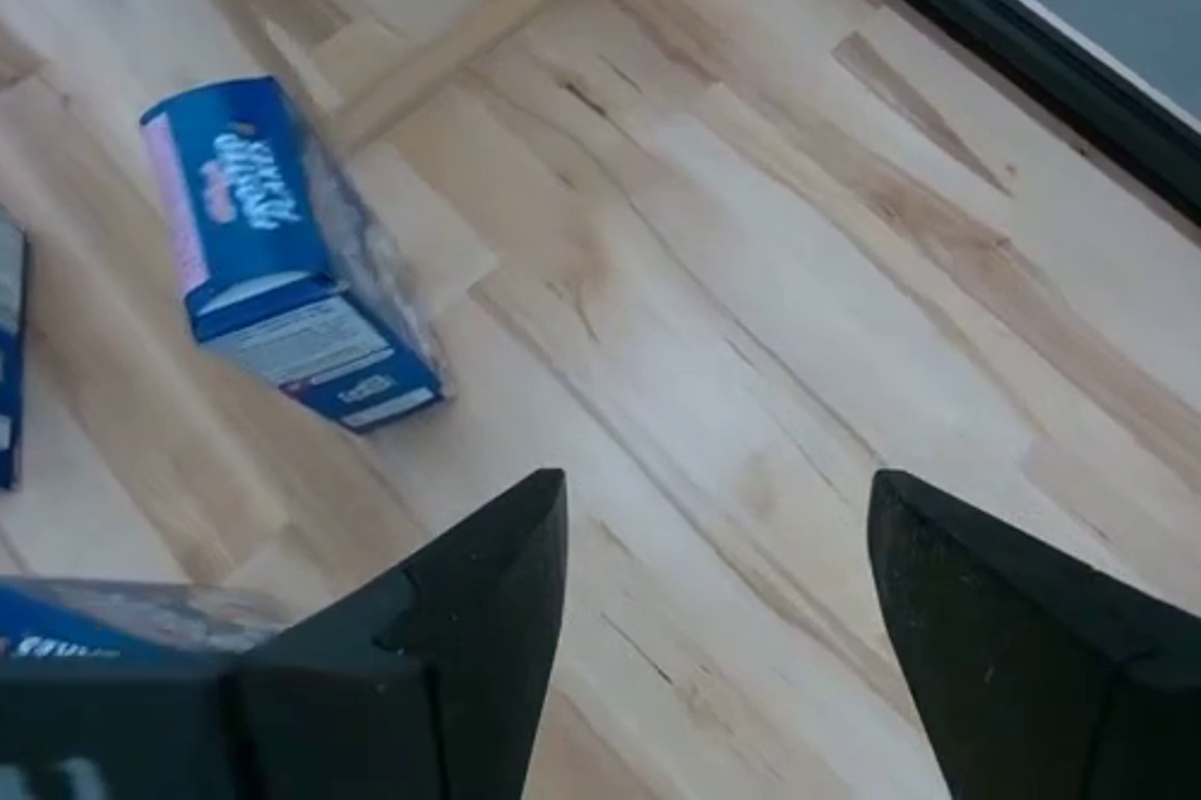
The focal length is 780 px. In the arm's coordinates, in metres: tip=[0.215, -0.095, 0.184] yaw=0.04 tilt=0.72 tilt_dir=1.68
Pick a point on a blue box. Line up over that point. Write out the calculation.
Blue box: pixel (10, 618)
Where the gripper would land: (711, 604)
Offset right in the picture ≈ -0.162 m
Offset up in the picture ≈ -0.012 m
Picture right, in the arm's axes = (cos(yaw), sin(yaw)) = (cos(0.04), sin(0.04)) = (0.999, 0.040)
Picture up, in the arm's axes = (-sin(yaw), cos(yaw)) = (-0.040, 0.999)
Move = offset right × picture right + offset up × picture up = -0.162 × (0.999, 0.040) + (-0.012) × (-0.040, 0.999) = (-0.161, -0.018) m
Goal = tip + move = (0.215, -0.095) + (-0.161, -0.018) = (0.054, -0.113) m
Distance to move = √((-0.161)² + (-0.018)²) = 0.162 m
Already lined up (within 0.02 m)? 0.162 ≥ 0.02, so no
